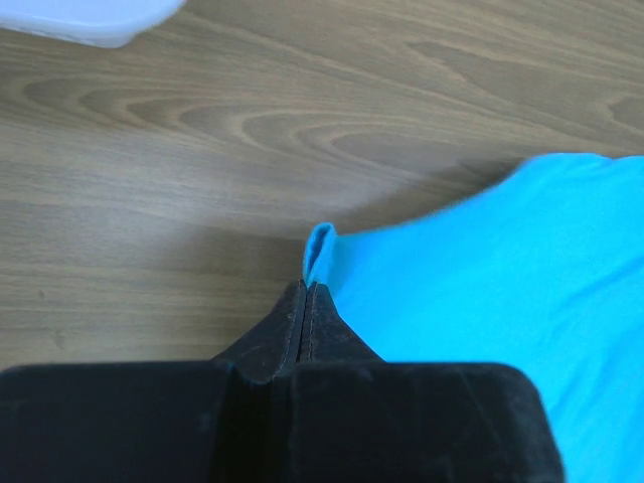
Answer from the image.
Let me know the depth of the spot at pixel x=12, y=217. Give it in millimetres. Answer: It's 202 millimetres away.
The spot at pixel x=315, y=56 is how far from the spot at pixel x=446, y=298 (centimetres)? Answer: Estimated: 18 centimetres.
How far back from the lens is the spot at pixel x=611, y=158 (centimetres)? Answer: Maybe 32 centimetres.
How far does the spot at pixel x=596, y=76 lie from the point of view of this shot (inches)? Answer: Looks like 13 inches.
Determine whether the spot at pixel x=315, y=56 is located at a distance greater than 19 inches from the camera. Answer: No
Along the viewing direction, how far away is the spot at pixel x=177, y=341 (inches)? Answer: Maybe 9 inches.
